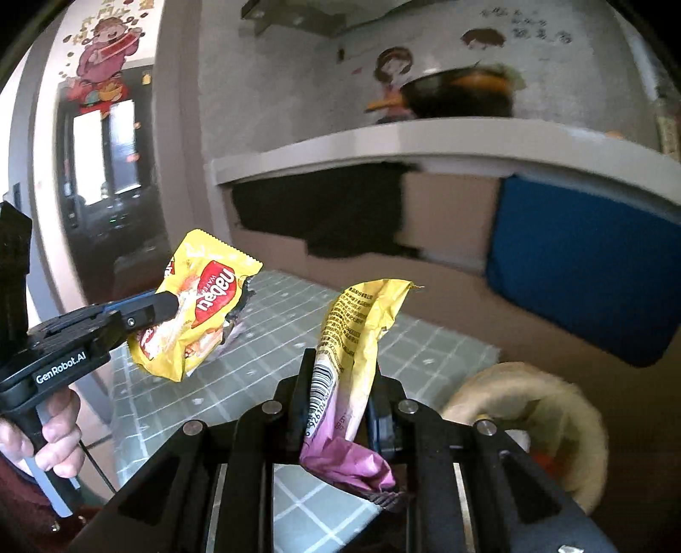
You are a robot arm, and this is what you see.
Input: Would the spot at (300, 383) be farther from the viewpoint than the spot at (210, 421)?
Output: no
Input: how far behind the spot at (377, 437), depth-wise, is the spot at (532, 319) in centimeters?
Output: ~25.0 cm
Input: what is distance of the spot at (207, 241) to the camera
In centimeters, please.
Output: ~17.1 cm
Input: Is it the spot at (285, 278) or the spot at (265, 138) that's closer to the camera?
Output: the spot at (285, 278)
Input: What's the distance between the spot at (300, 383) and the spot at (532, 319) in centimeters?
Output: ~38.7 cm
